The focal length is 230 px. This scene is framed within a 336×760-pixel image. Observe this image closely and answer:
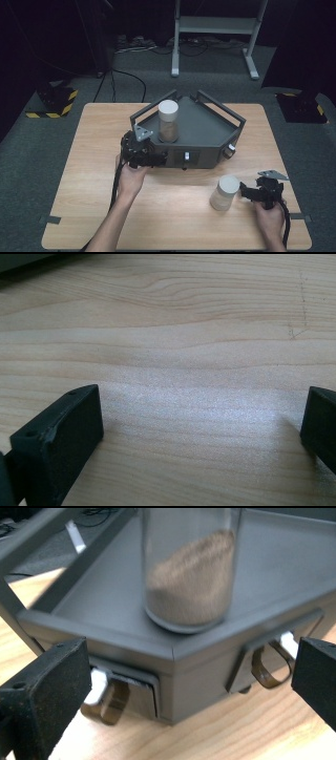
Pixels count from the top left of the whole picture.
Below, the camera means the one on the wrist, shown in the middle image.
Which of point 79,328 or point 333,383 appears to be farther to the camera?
point 79,328

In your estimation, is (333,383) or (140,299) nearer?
(333,383)

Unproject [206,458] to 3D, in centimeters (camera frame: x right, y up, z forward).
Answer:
(2.2, -4.4, 12.9)

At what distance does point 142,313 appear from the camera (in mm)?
182

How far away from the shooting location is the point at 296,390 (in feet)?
0.466

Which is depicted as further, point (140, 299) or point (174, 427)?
point (140, 299)

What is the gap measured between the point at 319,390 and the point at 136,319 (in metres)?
0.135

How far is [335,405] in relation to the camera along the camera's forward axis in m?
0.075

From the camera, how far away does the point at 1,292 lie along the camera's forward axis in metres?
0.204

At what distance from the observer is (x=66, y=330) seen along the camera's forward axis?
179mm

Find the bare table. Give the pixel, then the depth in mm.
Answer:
(185, 348), 163 mm

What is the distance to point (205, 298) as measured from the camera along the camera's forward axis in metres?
0.185

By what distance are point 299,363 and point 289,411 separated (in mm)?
37

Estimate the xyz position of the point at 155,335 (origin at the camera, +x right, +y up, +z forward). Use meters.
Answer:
(-0.009, 0.033, 0.171)

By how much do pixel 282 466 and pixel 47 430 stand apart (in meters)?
0.118

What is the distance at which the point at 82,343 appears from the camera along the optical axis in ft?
0.565

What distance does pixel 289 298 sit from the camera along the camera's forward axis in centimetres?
17.9

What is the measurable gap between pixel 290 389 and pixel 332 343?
2.05 inches
